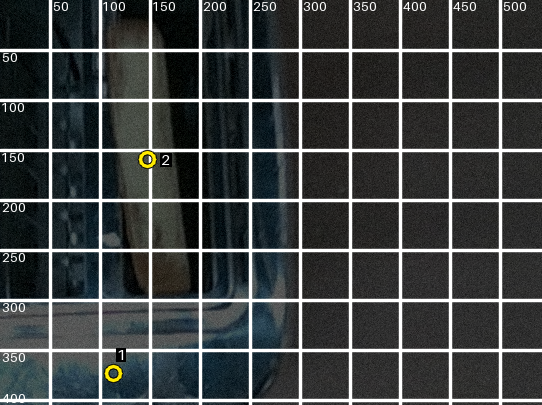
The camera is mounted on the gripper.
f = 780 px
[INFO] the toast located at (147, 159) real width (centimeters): 2.2
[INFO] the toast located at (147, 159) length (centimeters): 10.9
